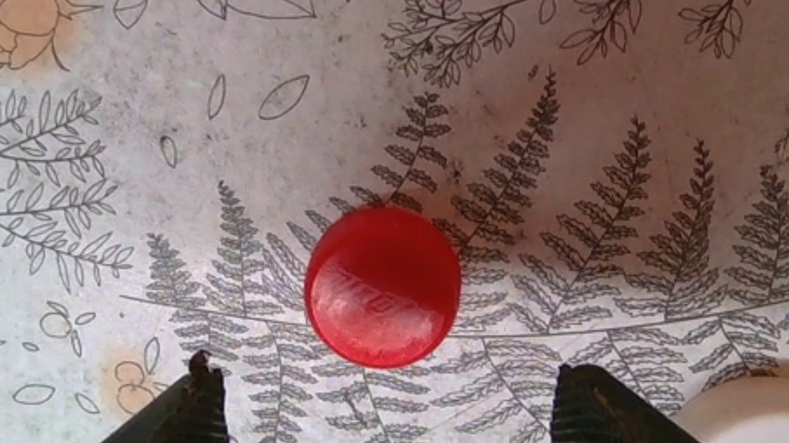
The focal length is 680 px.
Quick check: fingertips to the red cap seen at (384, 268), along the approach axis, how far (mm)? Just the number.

32

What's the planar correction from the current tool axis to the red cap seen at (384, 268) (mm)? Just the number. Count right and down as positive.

[-1, -1]

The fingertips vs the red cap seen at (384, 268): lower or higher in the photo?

lower

